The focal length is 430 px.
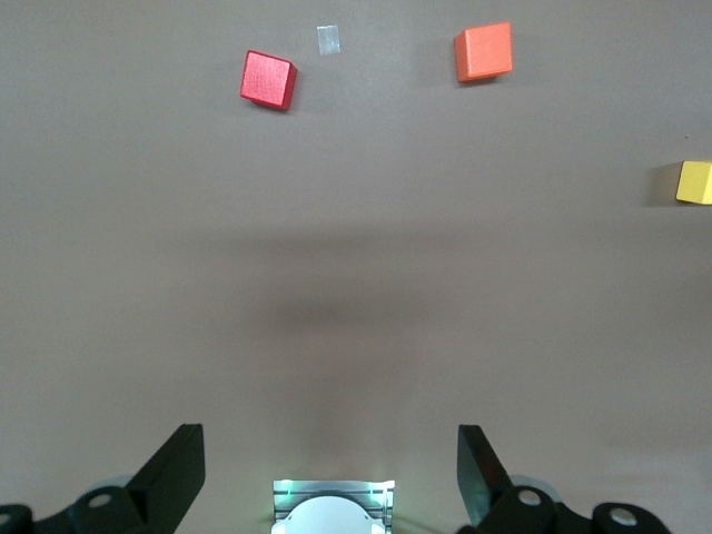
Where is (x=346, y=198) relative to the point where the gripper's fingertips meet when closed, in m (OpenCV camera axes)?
(-0.006, -0.157, 0.394)

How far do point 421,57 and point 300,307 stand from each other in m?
0.354

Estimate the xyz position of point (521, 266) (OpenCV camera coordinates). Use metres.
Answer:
(0.223, -0.007, 0.592)

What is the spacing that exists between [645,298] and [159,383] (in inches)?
28.22

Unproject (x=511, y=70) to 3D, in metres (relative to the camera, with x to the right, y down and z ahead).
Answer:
(0.183, -0.243, 0.518)

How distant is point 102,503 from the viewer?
0.101m

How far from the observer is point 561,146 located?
1.791 feet

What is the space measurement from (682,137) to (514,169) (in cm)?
21.7

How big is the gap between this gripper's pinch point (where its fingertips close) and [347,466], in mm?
580

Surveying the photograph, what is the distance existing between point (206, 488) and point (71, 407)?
0.795 ft

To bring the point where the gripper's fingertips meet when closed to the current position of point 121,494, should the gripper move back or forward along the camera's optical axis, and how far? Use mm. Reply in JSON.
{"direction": "back", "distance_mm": 58}

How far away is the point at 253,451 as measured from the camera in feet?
2.210

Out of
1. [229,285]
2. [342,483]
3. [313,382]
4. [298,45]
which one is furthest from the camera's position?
[342,483]

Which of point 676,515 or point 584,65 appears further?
point 676,515

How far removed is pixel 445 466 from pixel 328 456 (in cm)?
18.9

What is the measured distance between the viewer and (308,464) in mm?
684

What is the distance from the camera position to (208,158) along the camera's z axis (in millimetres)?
539

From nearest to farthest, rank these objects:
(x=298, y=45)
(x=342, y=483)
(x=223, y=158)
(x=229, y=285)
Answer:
(x=298, y=45)
(x=223, y=158)
(x=229, y=285)
(x=342, y=483)

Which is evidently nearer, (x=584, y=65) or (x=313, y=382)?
(x=584, y=65)

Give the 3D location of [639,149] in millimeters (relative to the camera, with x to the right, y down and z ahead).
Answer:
(360, -157, 549)

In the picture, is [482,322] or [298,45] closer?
[298,45]

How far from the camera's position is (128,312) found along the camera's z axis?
598mm

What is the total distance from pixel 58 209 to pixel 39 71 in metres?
0.163

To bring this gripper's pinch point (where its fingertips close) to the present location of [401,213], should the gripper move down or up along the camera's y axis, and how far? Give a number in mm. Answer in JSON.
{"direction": "up", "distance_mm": 139}

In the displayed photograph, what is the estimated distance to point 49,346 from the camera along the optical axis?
24.05 inches

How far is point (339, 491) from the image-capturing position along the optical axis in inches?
27.64

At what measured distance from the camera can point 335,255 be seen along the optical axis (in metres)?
0.581
